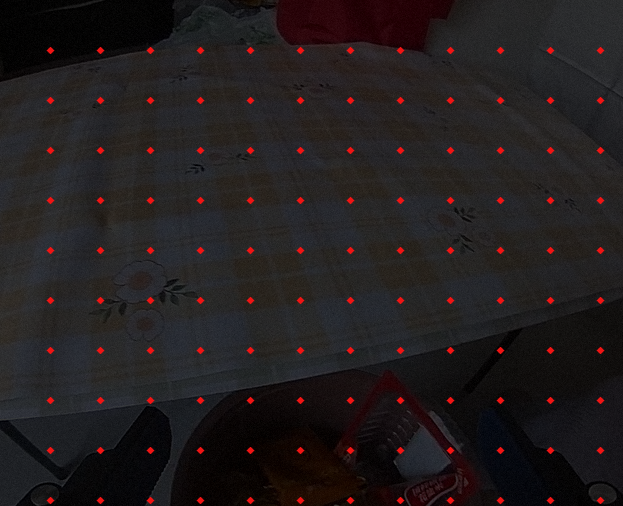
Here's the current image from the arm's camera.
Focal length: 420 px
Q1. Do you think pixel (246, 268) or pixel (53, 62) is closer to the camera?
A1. Pixel (246, 268).

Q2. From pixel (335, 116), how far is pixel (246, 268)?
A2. 268 millimeters.

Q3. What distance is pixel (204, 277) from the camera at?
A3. 284 millimeters.

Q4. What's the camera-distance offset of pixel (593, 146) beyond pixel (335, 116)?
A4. 122 millimeters.

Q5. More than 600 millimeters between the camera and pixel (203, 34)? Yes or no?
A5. Yes.

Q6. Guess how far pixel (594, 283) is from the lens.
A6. 343 millimeters.

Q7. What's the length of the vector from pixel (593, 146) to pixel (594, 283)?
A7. 410 millimeters.

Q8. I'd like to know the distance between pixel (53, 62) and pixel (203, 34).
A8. 1070 millimeters.

